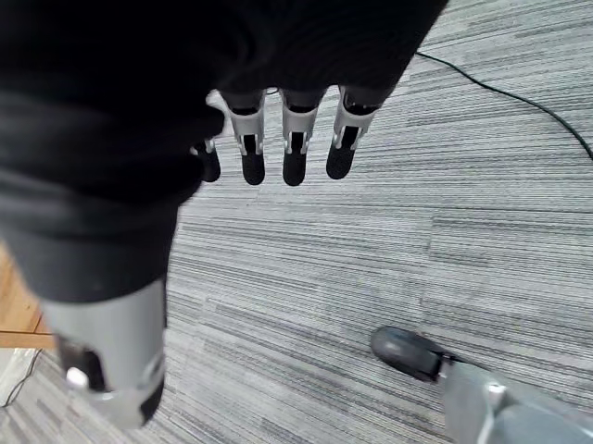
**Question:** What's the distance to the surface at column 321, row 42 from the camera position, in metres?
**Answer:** 0.07 m

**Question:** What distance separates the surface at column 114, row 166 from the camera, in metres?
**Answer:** 0.05 m

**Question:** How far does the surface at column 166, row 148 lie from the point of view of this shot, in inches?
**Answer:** 2 in

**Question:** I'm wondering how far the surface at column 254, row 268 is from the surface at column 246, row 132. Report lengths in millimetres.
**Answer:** 508 mm

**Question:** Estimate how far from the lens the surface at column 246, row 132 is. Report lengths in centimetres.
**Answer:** 16 cm

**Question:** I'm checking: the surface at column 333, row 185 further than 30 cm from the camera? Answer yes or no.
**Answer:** yes

